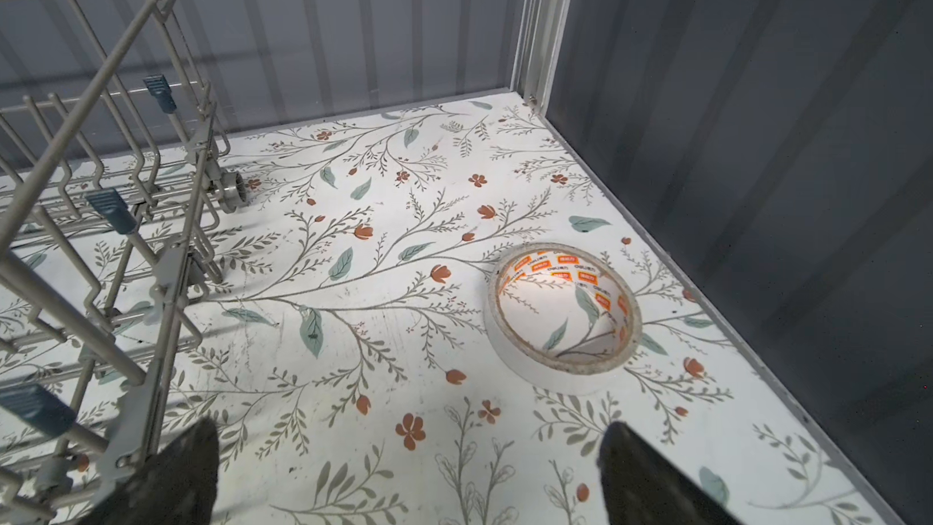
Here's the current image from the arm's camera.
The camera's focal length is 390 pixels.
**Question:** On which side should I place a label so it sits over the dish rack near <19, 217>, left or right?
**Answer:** left

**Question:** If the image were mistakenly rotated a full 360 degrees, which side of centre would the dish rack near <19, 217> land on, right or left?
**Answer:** left

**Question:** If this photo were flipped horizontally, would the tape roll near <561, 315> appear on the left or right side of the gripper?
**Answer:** left

